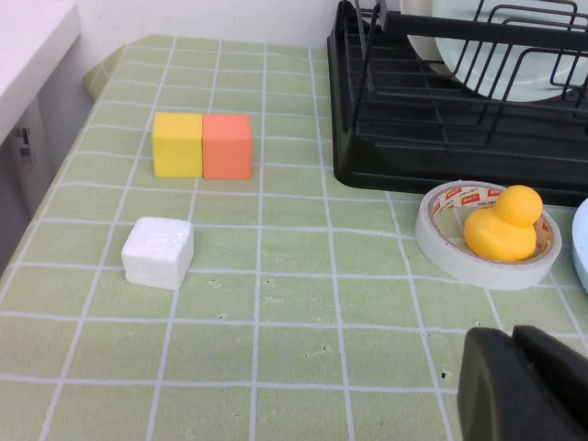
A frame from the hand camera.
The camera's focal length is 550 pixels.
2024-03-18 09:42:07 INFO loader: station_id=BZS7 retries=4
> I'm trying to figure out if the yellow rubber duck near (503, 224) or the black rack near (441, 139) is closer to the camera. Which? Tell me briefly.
The yellow rubber duck is nearer.
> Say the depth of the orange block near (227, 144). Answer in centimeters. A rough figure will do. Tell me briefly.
The camera is 40 cm from the orange block near (227, 144).
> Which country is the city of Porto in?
Porto is in Portugal.
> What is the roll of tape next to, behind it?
The roll of tape is next to the black dish rack.
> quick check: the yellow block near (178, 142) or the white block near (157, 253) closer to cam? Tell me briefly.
The white block is closest.
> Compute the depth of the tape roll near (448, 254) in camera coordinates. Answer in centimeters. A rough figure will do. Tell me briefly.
Its depth is about 35 cm.
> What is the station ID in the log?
The station ID is BZS7.
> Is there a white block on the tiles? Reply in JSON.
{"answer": "yes"}
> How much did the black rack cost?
I can't tell the rack's price from the photo.
